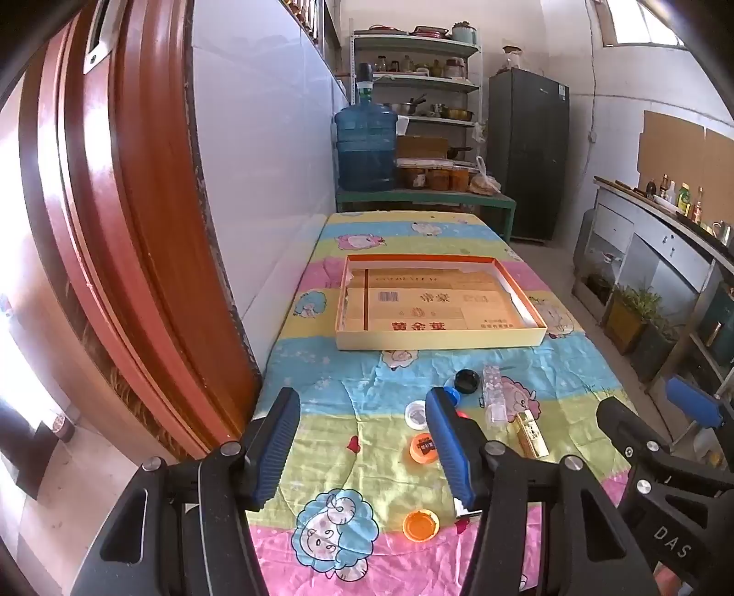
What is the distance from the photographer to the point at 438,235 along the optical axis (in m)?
0.70

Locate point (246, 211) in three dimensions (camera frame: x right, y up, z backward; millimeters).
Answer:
(-140, 130, -297)

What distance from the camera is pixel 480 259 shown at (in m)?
0.52

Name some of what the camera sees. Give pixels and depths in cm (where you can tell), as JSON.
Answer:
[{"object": "shallow cardboard box tray", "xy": [441, 340], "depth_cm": 35.4}, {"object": "red-brown door", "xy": [119, 239]}]

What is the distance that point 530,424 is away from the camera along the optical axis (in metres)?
0.24

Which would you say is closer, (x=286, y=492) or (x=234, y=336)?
(x=286, y=492)

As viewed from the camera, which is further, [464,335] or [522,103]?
[522,103]

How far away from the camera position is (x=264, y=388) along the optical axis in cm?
32.0

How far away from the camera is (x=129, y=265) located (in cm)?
15.0

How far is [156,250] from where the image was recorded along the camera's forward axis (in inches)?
6.31

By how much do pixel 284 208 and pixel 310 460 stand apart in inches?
15.27

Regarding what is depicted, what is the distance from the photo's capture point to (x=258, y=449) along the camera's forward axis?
0.08m

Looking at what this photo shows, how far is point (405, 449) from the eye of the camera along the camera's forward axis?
25.5cm

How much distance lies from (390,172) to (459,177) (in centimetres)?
32.0

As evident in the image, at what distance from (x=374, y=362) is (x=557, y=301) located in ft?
1.27

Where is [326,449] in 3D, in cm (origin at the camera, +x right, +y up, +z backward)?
(-3.7, -12.7, -25.5)

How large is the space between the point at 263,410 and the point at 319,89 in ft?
2.96

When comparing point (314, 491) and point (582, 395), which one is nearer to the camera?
point (314, 491)
